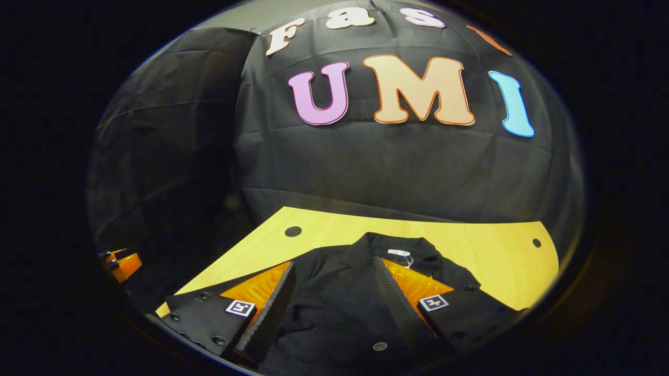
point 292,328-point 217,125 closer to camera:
point 292,328
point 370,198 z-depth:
676mm
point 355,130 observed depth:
574mm
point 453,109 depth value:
368mm
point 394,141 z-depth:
530mm
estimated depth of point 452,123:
395mm
